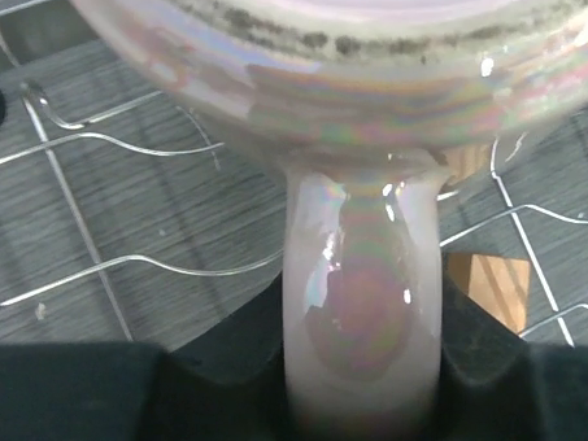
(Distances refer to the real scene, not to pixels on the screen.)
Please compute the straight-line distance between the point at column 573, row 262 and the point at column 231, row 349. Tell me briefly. Roughly 19.3 cm.
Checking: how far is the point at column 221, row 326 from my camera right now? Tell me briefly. Maybe 9.5 cm.
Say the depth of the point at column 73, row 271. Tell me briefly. Around 21.4 cm.
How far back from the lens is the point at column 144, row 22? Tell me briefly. Around 6.7 cm.
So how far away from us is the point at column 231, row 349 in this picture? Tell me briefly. The depth is 8.4 cm.
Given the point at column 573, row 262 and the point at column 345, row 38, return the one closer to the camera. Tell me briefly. Looks like the point at column 345, row 38.
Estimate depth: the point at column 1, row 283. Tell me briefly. About 21.2 cm from the camera.
